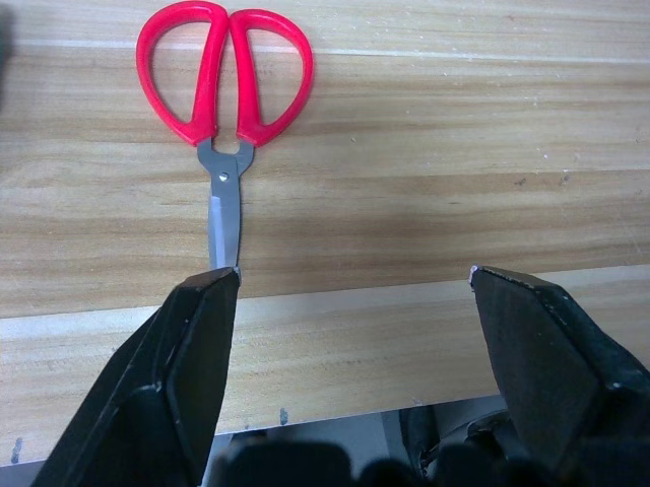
Question: How far does the camera sit from the spot at pixel (557,206)?
Answer: Approximately 21.7 cm

Question: How far does the camera sit from the spot at pixel (464,111)?
Answer: Approximately 22.6 cm

Question: How far does the camera sit from the spot at pixel (384,344)?
Answer: Approximately 18.1 cm

Question: How far does the camera sit from the spot at pixel (388,231)?
Answer: Approximately 19.7 cm

